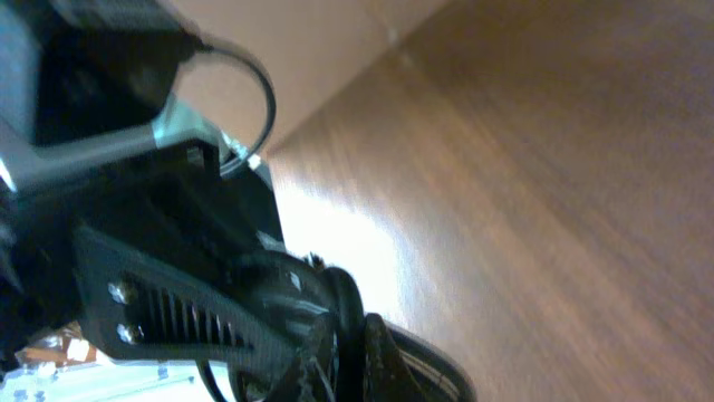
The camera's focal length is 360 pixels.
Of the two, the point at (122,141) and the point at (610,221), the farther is the point at (610,221).
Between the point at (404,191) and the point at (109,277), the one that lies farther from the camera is the point at (404,191).
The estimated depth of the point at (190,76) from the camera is 70.0 cm.
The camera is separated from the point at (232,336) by 12.1 cm.
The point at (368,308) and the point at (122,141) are 42.3 cm apart.
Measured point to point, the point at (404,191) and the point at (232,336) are 46.9 cm apart.
